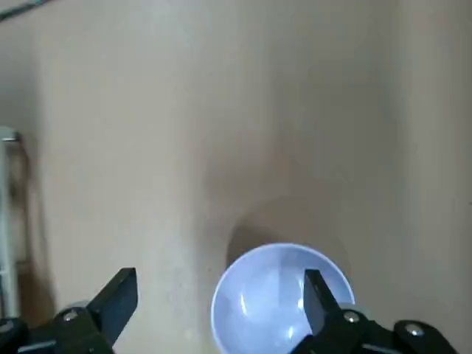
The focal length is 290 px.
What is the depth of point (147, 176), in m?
0.310
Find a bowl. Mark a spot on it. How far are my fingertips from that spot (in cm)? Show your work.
Where the fingertips would meet: at (222, 274), depth ≈ 15.6 cm
Bowl: at (258, 313), depth ≈ 30.0 cm
Ahead = object depth - fingertip depth = 30.0 - 15.6 = 14.4 cm
Right of the fingertips ≈ 3.1 cm
Down from the fingertips ≈ 8.9 cm
Straight-line distance = √(ahead² + right² + down²) = √(14.4² + 3.1² + 8.9²) = 17.2 cm
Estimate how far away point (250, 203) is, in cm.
31.1
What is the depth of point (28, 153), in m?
0.308
